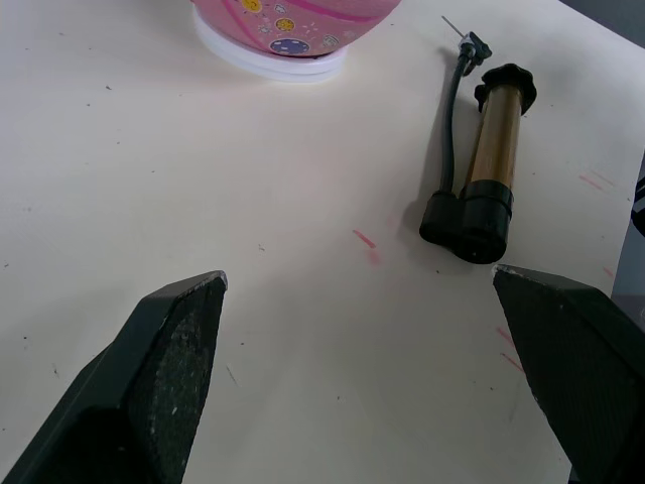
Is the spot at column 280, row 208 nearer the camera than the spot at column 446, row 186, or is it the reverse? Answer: the spot at column 280, row 208
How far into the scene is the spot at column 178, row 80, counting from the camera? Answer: 231 millimeters
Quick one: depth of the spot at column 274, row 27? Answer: 233 millimeters
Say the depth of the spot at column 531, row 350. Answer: 85 millimeters
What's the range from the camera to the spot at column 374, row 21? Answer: 245 millimeters
